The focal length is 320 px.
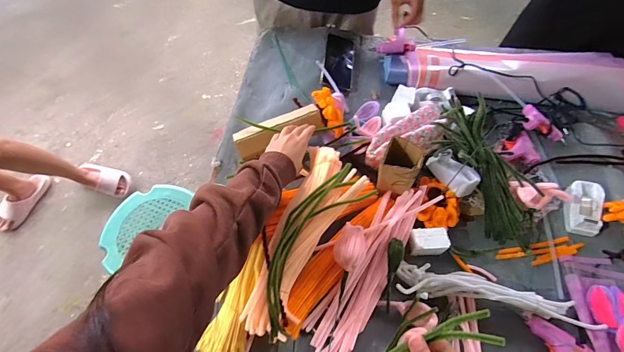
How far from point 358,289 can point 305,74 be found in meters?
0.516

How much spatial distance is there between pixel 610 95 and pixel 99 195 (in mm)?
1730

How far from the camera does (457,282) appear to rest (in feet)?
1.783

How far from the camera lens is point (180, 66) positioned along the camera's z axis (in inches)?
71.26

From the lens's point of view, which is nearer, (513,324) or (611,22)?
(513,324)

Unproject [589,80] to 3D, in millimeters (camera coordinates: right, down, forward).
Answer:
(624, -213, 721)

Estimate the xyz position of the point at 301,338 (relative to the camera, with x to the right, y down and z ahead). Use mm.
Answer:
(-17, 263, 519)

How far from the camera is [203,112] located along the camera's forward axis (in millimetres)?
1653

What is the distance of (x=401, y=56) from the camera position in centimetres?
81.6

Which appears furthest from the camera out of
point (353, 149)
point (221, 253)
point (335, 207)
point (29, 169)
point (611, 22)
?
point (29, 169)

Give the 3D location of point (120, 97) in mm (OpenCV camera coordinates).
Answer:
(-996, -409, 1672)

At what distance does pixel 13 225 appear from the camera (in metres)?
1.322

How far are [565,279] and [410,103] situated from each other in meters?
0.443

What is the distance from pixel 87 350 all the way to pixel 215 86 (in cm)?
170.1

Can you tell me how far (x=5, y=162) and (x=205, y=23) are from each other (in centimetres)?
127.8

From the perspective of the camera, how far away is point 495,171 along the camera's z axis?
0.609 metres

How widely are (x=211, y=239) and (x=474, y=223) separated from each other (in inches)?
20.26

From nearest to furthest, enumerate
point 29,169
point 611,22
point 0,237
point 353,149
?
point 353,149 → point 611,22 → point 29,169 → point 0,237

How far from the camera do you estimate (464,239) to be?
0.624 meters

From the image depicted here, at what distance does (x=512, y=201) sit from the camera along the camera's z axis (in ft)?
1.945

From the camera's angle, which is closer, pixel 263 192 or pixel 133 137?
pixel 263 192

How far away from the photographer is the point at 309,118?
2.120ft

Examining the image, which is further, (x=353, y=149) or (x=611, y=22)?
(x=611, y=22)
